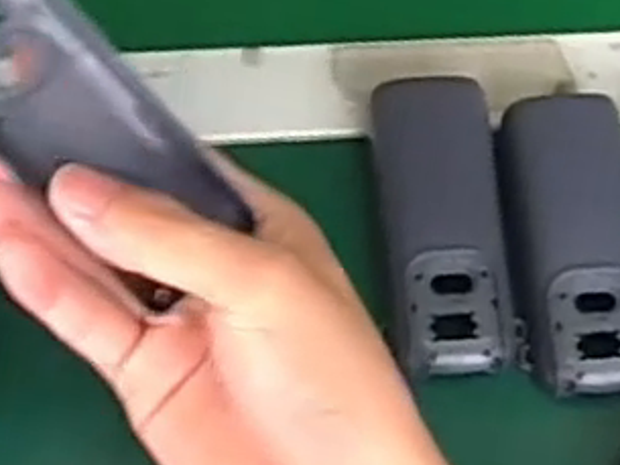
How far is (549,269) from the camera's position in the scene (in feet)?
1.379

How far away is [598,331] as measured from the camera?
0.412 m

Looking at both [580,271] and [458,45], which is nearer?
[580,271]

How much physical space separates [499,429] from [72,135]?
17.5 cm

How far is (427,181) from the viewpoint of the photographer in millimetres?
437

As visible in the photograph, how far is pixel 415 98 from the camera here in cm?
44.8

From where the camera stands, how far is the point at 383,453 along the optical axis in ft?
1.054

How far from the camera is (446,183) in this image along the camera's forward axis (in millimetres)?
437

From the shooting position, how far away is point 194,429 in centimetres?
35.0

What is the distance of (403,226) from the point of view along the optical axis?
430 millimetres

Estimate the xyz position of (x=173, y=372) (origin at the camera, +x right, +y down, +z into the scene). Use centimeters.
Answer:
(-3.9, 4.0, 36.0)

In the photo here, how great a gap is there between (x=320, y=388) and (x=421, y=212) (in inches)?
5.07

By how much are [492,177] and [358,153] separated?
0.048 metres

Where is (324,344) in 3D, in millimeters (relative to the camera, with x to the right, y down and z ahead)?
(4, 28, 320)

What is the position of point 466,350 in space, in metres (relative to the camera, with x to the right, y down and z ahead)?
(0.051, 0.038, 0.410)

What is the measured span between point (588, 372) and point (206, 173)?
145 millimetres

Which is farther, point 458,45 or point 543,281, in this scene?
point 458,45

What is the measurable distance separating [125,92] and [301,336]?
0.089m

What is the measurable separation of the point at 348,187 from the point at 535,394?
0.314 ft

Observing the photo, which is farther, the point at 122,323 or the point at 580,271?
the point at 580,271

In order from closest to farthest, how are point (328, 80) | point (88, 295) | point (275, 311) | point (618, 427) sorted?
point (275, 311) < point (88, 295) < point (618, 427) < point (328, 80)

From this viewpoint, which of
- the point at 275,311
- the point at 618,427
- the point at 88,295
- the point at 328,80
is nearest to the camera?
the point at 275,311

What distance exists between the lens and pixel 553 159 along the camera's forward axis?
440mm
